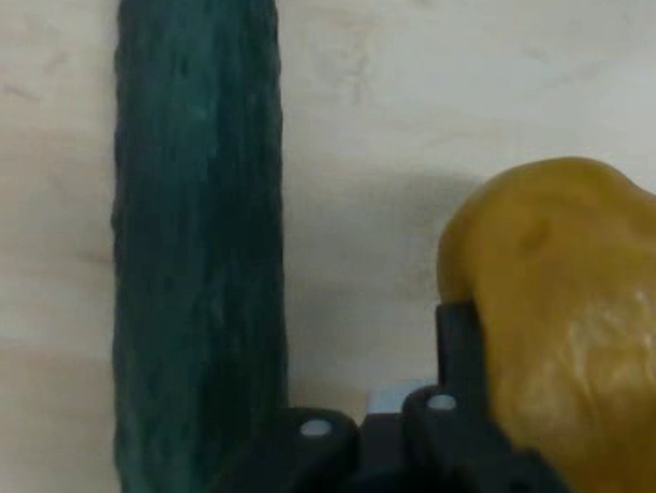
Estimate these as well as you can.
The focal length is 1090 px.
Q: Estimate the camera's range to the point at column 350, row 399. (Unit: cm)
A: 27.2 cm.
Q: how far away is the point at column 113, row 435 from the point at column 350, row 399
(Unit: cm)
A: 5.9 cm.
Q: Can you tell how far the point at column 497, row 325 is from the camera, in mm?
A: 171 mm.
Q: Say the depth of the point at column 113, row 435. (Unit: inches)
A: 10.9 in.
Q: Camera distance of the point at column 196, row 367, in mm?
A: 242 mm.
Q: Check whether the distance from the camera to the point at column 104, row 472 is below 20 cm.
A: No.
